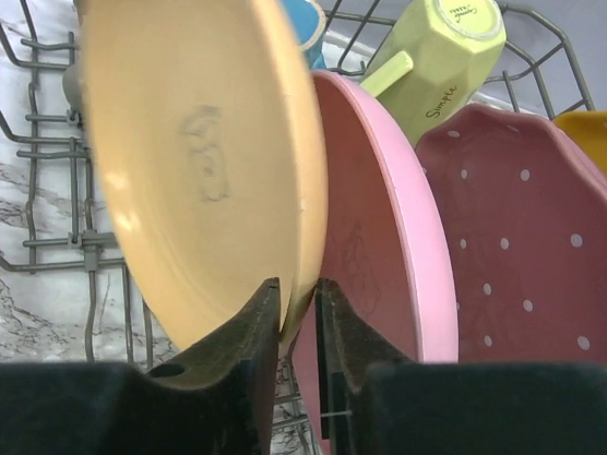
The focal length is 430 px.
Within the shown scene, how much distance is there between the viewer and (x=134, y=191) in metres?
0.230

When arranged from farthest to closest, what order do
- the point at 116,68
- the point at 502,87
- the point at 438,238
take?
1. the point at 502,87
2. the point at 116,68
3. the point at 438,238

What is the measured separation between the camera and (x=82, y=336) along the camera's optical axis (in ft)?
0.848

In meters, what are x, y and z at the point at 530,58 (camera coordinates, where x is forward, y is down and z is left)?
(0.391, -0.158, -0.212)

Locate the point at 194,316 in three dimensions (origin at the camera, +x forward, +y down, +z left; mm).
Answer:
(213, 44, 53)

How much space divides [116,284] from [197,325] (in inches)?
3.62

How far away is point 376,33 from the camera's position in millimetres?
374

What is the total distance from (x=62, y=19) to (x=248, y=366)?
33.6cm

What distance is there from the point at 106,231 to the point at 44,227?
3.5cm

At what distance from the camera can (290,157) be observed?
0.129 metres

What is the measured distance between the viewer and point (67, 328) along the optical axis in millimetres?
257

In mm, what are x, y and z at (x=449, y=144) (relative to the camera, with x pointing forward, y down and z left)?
(261, -51, -90)

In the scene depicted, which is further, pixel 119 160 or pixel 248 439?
pixel 119 160

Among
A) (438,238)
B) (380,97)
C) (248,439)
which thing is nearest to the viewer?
(248,439)

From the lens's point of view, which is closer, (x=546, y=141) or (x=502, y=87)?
(x=546, y=141)

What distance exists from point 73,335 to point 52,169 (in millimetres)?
108

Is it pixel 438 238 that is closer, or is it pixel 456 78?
pixel 438 238

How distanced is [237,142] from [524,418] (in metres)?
0.158

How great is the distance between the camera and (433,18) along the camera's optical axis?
0.269m

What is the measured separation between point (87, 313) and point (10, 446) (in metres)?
0.259

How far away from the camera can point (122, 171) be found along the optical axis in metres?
0.229

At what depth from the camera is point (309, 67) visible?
0.797 ft

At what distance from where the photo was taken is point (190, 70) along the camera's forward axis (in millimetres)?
183
